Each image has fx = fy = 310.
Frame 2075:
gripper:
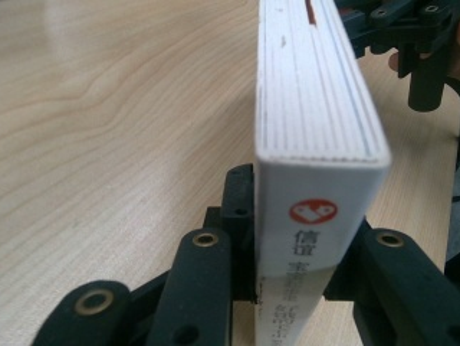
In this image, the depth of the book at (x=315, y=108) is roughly 2.1 in.
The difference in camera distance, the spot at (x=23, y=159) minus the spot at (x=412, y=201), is -3.1 in.
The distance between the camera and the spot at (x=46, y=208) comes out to 5.9 in.
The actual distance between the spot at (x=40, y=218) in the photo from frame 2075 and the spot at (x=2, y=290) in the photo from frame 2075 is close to 1.3 in.
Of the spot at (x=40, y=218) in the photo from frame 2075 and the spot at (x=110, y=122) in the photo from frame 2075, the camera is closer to the spot at (x=40, y=218) in the photo from frame 2075.
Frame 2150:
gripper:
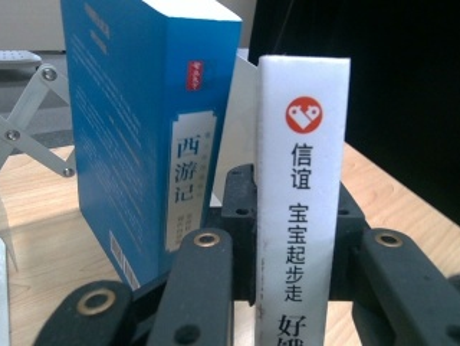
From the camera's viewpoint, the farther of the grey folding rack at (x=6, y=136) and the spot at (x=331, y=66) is the grey folding rack at (x=6, y=136).
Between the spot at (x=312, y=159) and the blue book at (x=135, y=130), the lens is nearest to the spot at (x=312, y=159).
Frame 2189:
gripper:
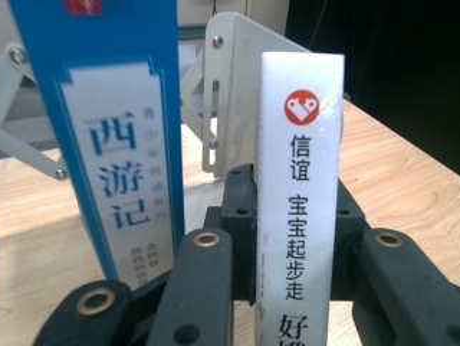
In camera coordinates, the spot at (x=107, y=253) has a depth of 3.8 in.
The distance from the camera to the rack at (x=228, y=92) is 10.9 in.
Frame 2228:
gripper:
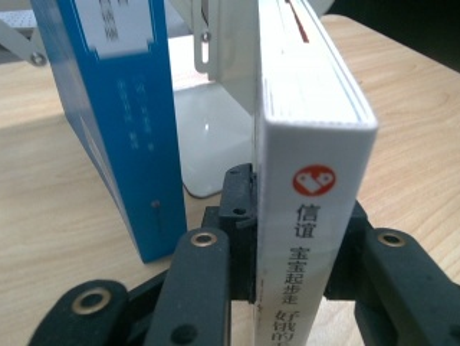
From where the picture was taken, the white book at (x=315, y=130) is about 1.9 in away.
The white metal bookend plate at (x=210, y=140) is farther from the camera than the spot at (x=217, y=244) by 7.1 in.
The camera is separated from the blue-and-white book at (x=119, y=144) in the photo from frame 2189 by 3.0 in.
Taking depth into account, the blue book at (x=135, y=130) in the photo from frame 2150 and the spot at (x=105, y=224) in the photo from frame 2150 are 5.8 in apart.
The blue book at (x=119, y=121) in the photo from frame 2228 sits 4.4 in from the camera.
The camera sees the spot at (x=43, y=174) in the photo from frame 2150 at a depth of 14.4 in.
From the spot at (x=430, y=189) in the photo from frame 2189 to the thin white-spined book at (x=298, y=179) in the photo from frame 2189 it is 14.4 in.
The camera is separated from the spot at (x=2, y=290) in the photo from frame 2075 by 5.0 in.
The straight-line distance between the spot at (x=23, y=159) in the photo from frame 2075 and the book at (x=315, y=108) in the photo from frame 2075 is 6.2 in.
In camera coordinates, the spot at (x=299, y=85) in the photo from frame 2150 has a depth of 2.5 in.
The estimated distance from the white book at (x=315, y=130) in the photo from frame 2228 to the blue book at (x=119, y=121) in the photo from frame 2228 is 3.3 in.
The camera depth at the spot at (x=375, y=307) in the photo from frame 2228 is 2.7 in.
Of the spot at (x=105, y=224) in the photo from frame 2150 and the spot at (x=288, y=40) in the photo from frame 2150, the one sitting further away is the spot at (x=288, y=40) in the photo from frame 2150.
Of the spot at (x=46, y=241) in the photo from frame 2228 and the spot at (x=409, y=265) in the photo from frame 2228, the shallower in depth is the spot at (x=409, y=265) in the photo from frame 2228.
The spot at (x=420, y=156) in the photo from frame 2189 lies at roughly 16.2 in from the camera.
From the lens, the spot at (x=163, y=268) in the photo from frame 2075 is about 6.0 in away.
